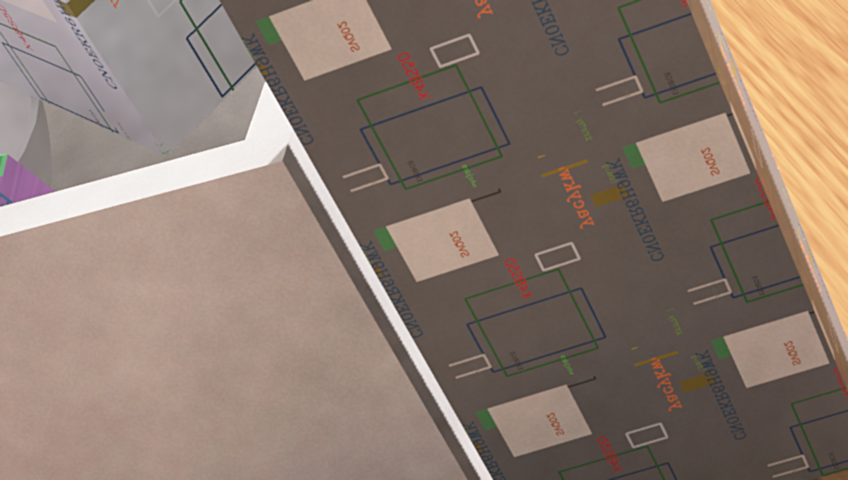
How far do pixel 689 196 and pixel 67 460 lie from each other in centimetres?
18.6

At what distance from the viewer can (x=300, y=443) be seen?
506 millimetres

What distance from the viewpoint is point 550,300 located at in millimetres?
448

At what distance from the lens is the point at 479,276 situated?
1.458 ft

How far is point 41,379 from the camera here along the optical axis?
50.5cm

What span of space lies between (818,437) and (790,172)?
4.74 inches

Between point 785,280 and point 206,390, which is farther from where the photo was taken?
point 206,390

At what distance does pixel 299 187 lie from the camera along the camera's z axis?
0.454m

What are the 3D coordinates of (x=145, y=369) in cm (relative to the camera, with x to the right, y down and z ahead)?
(-6.8, 3.1, 49.7)

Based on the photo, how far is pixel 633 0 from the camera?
401 millimetres

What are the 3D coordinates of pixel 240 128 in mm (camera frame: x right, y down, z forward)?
(-64, -39, 714)

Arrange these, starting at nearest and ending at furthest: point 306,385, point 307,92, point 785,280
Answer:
point 307,92
point 785,280
point 306,385

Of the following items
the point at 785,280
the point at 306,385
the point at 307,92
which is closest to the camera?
the point at 307,92

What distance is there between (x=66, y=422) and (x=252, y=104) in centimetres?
23.1

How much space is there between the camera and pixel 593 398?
465mm

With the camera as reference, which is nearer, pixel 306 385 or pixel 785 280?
pixel 785 280

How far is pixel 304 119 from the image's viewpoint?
420 mm

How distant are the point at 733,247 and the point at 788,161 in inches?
5.70

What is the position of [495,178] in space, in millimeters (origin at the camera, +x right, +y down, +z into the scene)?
(15, -13, 428)

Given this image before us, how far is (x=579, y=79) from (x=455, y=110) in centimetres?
2.6

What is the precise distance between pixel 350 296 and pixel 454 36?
0.285 ft

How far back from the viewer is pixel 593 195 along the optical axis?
1.412ft
